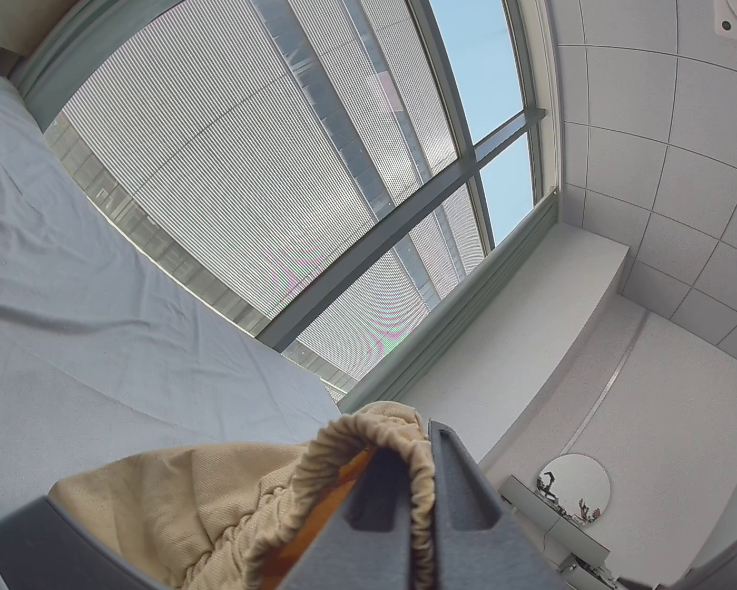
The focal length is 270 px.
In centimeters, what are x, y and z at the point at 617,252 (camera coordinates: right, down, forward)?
(224.1, -37.3, 182.3)

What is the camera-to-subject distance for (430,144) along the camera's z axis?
1.472 meters

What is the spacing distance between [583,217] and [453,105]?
1.766 meters

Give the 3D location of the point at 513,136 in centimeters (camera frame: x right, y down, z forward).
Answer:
(102.9, -116.5, 161.4)

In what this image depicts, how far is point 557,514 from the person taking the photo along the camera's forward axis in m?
1.276

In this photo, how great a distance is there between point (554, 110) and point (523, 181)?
69.1 centimetres

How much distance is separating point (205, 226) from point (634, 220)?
2950 mm

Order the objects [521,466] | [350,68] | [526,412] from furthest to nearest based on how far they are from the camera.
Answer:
[521,466]
[526,412]
[350,68]

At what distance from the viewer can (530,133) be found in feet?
5.858

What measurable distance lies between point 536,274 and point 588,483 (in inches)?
74.95

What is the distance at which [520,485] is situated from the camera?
1532mm

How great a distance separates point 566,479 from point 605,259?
1979 mm

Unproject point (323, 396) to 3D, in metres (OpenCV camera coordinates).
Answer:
(-0.241, 0.525, 1.382)

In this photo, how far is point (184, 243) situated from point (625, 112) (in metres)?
2.650

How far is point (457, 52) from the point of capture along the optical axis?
121.1cm

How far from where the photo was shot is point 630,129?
112.6 cm

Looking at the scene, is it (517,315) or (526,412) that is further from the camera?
(517,315)

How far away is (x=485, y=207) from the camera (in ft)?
6.008

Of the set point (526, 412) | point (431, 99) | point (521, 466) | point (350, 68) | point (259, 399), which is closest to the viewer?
point (259, 399)

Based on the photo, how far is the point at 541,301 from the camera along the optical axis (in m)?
1.969

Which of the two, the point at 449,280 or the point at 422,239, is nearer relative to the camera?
the point at 422,239

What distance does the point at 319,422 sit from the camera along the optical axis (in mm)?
1083

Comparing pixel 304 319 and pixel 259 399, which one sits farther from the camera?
pixel 304 319
